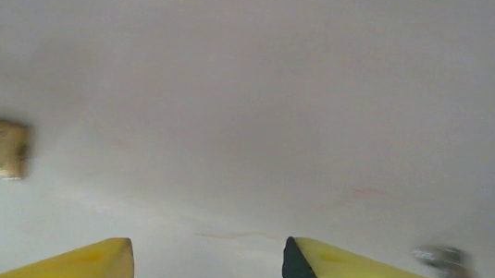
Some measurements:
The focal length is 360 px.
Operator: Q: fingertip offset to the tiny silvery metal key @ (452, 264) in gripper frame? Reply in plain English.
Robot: Approximately 11.6cm right, 6.3cm down and 5.5cm forward.
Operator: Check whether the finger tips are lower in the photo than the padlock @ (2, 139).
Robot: Yes.
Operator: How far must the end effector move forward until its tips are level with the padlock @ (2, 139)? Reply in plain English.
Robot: Still 9.3cm.
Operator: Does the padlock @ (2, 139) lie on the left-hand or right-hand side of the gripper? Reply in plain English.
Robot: Left for the padlock @ (2, 139).
